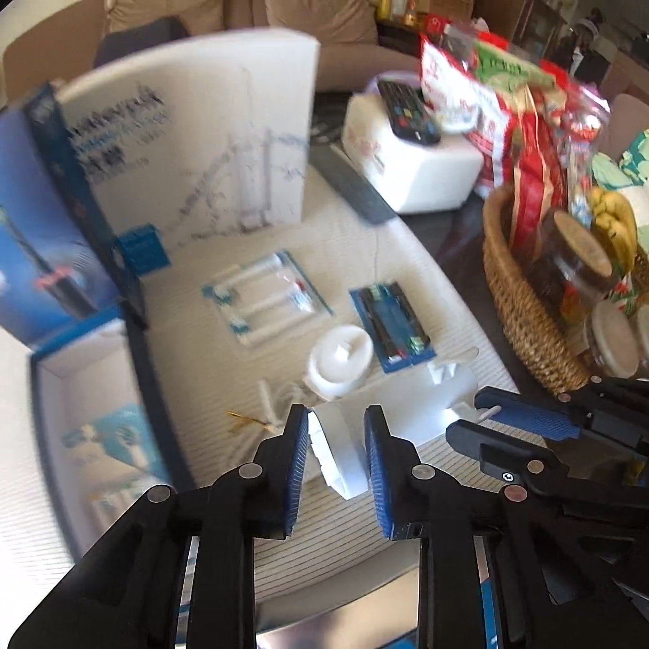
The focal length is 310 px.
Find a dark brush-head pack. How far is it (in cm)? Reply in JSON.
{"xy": [394, 324], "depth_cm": 26.6}
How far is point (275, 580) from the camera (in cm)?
16.4
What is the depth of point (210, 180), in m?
0.218
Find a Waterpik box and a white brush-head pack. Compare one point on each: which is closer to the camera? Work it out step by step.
Waterpik box: at (212, 150), depth ≈ 19.2 cm
White brush-head pack: at (262, 294), depth ≈ 26.8 cm
Depths: 19.2 < 26.8
Answer: Waterpik box
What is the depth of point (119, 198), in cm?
18.1
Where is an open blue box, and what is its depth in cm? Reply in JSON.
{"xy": [92, 399], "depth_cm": 19.8}
